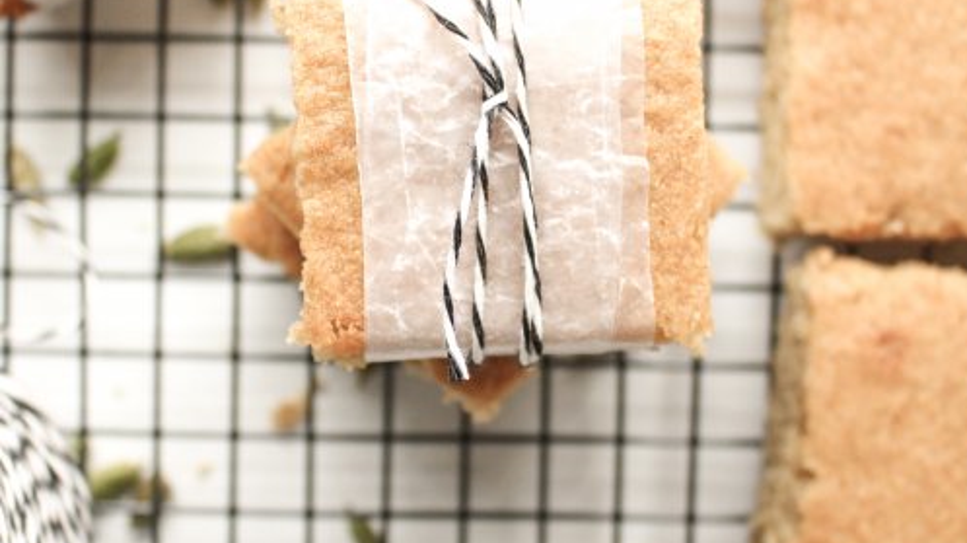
> How far does the paper wrapped bundle at pixel (427, 146) lie from the point of view of this shot in metres? Tell me briefly.
It's 0.282 meters away.
> What's the camera's distance to the surface at (255, 396) in metres? Tell me briefly.
The depth is 0.342 meters.
> Which is more close to camera, the surface at (84, 16) or the surface at (489, 213)? Tell me briefly.
Closer: the surface at (489, 213)
> How far does the white parchment paper wrap at pixel (565, 152) lie from the point of view of this shot in metres? Tell me briefly.
The depth is 0.284 meters.
> Has the black and white striped twine at pixel (495, 104) got more than 0.2 meters of space between it and the camera? (yes/no)
Yes.
